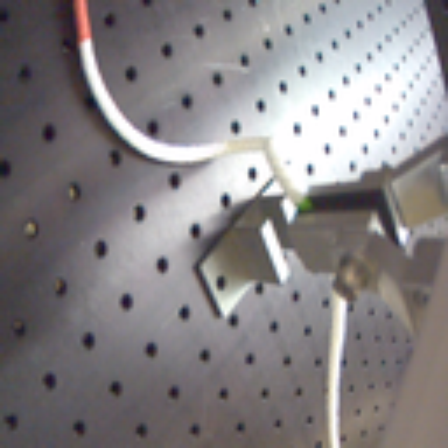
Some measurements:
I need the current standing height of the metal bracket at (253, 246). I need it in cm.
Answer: Its top is 2.9 centimetres up.
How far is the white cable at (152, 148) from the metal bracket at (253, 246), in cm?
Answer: Just about 7.1 centimetres.
